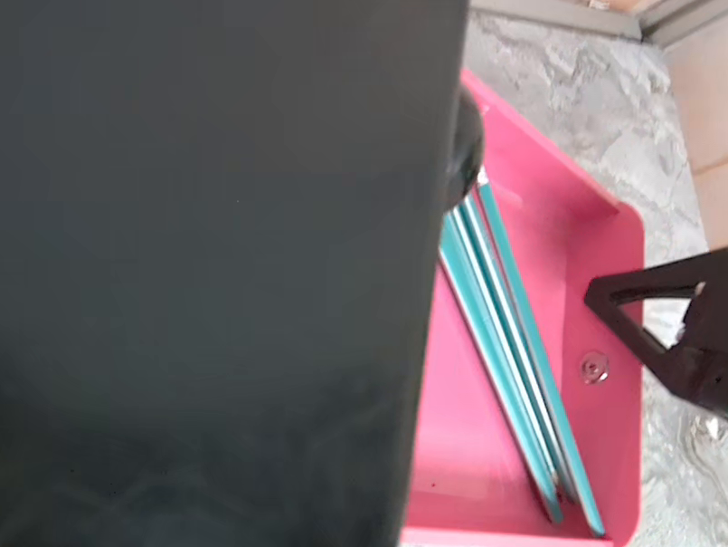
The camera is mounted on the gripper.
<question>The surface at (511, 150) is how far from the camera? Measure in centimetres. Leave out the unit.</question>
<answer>28.9</answer>
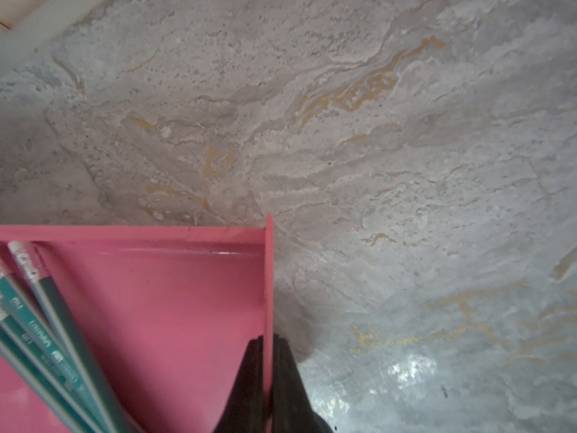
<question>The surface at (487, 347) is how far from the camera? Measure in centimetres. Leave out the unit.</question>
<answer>13.5</answer>
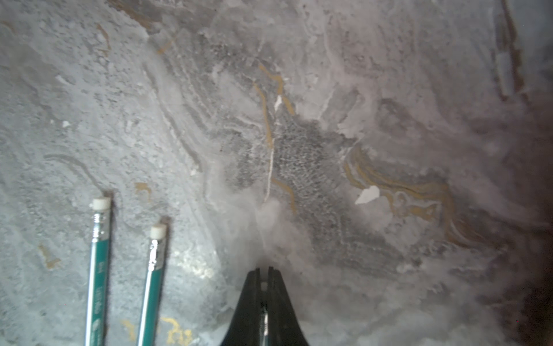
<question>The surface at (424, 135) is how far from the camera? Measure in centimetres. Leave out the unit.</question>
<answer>9.5</answer>
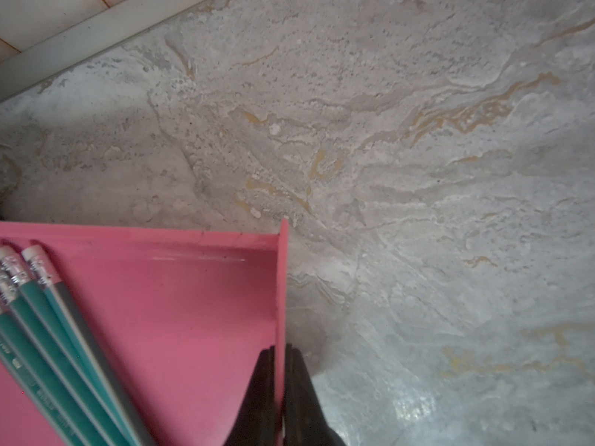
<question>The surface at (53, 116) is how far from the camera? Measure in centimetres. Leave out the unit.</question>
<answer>12.8</answer>
